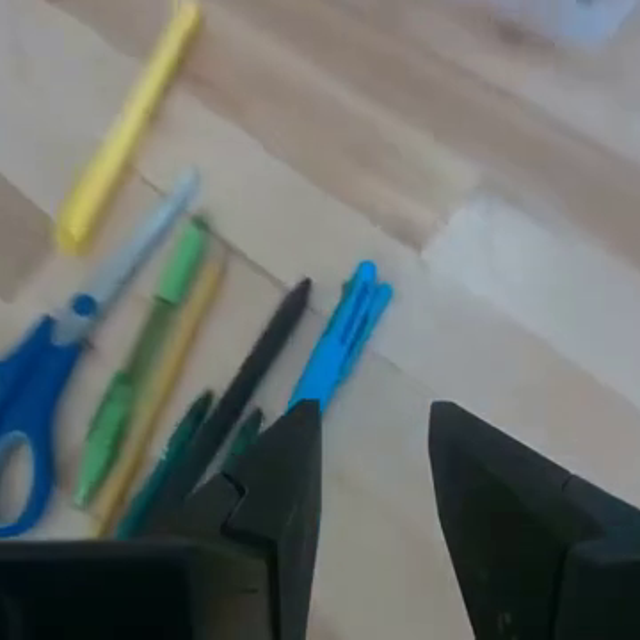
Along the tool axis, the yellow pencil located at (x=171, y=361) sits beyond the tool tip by 13.9 cm.
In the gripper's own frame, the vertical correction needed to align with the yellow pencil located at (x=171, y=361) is 5.0 cm down.
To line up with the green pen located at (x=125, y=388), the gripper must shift left.
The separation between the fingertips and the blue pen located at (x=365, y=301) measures 13.1 cm.
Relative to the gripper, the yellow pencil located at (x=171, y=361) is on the left.
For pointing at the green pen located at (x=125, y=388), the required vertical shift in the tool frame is down.
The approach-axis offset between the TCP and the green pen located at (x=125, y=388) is 13.5 cm.
